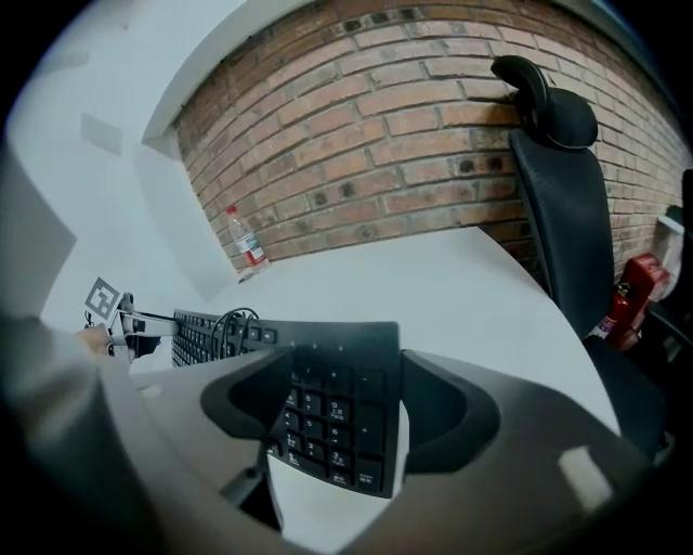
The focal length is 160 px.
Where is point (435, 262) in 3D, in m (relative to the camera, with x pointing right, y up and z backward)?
(0.163, 0.018, -0.273)

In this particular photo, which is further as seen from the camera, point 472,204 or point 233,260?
point 233,260

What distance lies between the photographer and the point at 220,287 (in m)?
0.592

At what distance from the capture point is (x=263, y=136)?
33.8 cm

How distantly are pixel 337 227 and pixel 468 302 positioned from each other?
357mm

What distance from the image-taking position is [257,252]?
1.544 feet

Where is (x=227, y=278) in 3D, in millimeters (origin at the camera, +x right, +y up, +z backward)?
(-512, -22, -628)

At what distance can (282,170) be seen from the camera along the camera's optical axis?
385 millimetres

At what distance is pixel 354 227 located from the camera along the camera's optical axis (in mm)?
429

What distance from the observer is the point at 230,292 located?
1.509 ft

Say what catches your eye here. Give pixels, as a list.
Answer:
- dark cable (230, 326)

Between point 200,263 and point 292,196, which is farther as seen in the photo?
point 200,263

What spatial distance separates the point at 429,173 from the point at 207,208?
75.7 centimetres

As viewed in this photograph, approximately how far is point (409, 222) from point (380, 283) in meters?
0.209

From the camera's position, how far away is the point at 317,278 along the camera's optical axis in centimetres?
36.0

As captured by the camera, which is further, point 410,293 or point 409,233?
point 409,233

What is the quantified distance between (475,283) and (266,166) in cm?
54.4

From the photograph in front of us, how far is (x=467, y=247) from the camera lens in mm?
281
